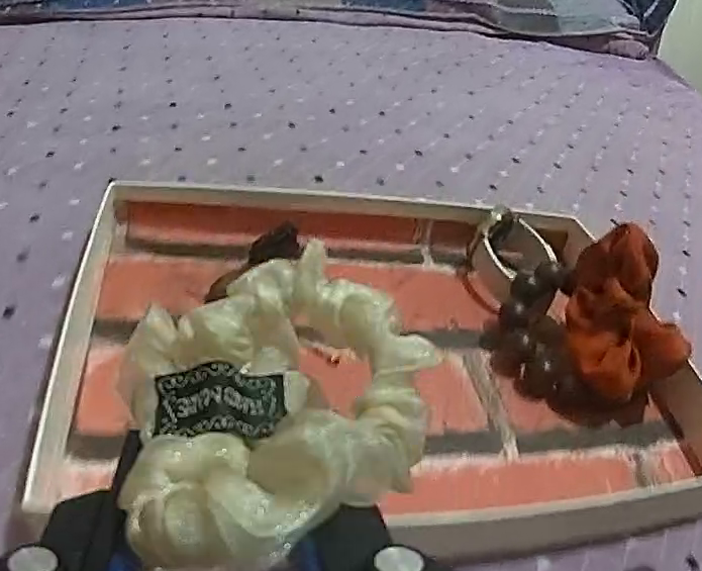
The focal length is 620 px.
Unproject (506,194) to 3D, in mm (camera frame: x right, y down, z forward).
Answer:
(139, -78, 536)

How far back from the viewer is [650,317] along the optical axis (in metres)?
0.321

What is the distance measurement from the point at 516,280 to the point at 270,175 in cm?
21.9

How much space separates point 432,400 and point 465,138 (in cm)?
38.1

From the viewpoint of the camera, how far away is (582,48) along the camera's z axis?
1.219 meters

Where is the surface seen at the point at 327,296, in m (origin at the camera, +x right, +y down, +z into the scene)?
(-0.005, 0.002, 0.123)

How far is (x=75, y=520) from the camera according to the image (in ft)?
0.269

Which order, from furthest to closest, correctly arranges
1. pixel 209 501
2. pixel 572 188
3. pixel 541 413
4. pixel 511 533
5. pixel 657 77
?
1. pixel 657 77
2. pixel 572 188
3. pixel 541 413
4. pixel 511 533
5. pixel 209 501

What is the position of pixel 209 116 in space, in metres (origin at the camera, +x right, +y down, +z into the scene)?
(-0.130, -0.161, 0.564)

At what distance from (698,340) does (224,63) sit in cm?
61.3

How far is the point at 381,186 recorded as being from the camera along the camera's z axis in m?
0.500

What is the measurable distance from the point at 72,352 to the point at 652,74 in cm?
128.9

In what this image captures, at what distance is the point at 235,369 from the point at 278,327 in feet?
0.038

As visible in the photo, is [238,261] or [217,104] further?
[217,104]

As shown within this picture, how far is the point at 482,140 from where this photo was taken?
62.5cm

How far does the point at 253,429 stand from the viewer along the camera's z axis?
10.9 cm

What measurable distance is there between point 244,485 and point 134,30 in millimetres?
890

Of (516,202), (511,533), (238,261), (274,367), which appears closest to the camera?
(274,367)

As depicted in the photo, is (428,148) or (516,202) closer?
(516,202)

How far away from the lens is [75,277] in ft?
1.116

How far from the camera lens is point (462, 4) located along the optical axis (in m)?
1.093

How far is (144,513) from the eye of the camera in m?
0.086

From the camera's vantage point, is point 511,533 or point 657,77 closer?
point 511,533
